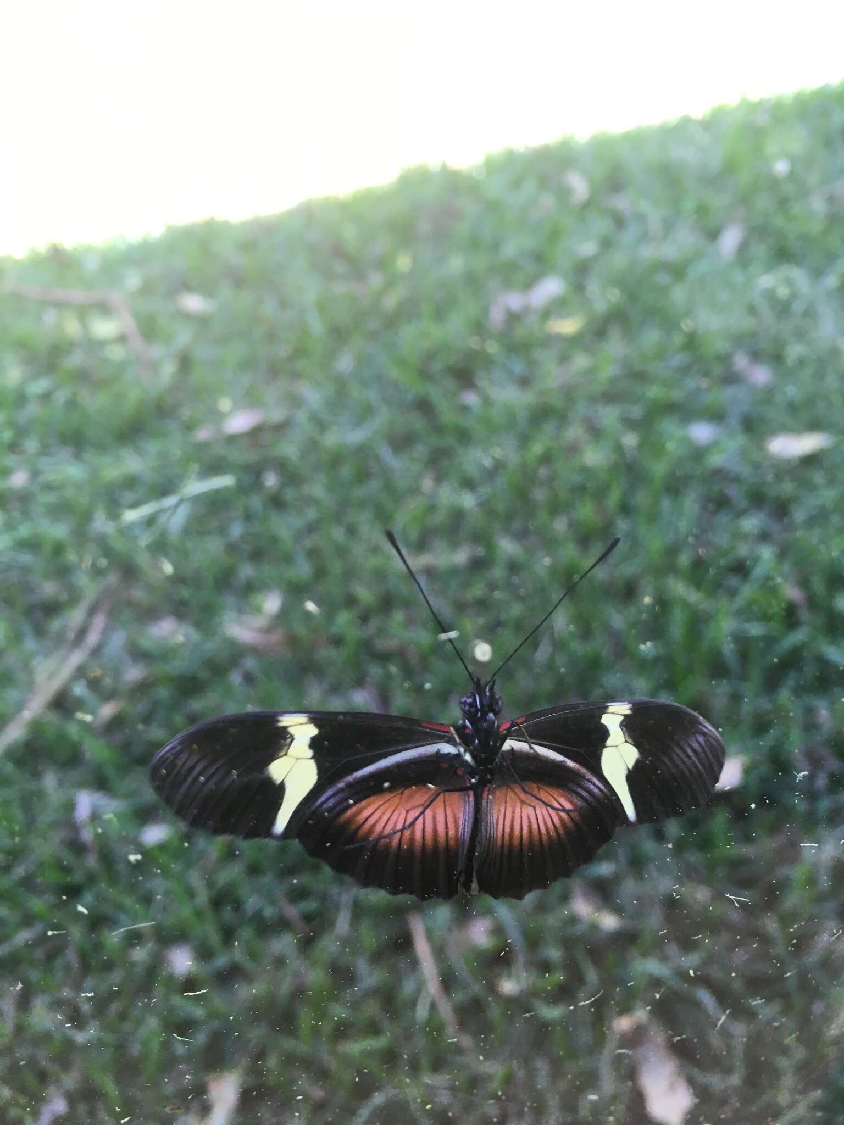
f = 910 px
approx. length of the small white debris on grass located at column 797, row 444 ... 40 millimetres.
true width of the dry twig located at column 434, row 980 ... 7 millimetres.
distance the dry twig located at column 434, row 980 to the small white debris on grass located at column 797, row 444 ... 363 millimetres.
